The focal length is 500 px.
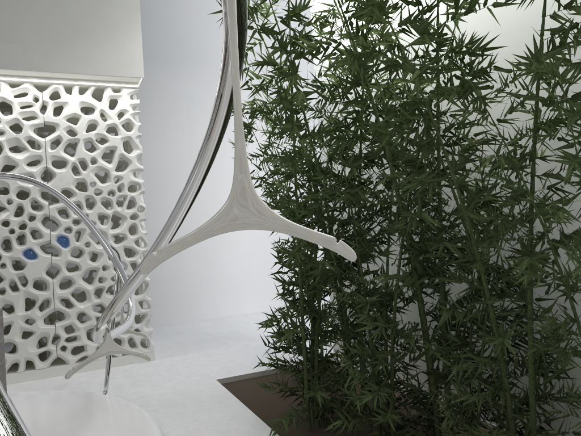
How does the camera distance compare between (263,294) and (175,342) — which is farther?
(263,294)

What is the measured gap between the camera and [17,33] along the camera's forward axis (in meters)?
4.94

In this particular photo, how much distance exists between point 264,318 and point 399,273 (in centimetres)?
519

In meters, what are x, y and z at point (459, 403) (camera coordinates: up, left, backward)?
(-1.05, -0.96, -2.84)

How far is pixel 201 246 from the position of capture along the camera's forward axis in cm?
830

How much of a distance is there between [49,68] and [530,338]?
488 centimetres

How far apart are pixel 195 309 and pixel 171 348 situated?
1.94 m

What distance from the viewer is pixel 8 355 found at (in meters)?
5.13

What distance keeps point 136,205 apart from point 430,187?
3.91 m

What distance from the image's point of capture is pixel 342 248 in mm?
946

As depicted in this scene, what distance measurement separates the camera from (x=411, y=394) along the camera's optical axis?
3244mm

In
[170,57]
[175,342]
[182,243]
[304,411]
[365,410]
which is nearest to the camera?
[182,243]

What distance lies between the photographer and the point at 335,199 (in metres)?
3.64

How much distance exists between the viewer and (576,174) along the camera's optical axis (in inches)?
89.1

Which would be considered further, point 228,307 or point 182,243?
point 228,307

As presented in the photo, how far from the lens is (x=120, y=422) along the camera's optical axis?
3.42 meters

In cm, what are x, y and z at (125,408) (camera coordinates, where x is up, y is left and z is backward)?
(-140, 121, -370)

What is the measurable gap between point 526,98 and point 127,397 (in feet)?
13.2

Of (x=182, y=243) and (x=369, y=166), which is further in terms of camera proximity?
(x=369, y=166)

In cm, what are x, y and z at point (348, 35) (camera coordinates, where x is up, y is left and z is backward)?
(109, -34, -301)

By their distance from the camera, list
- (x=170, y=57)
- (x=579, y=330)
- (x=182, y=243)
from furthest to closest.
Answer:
(x=170, y=57) > (x=579, y=330) > (x=182, y=243)

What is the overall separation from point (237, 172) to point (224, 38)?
0.47 m

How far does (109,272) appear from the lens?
5560 mm
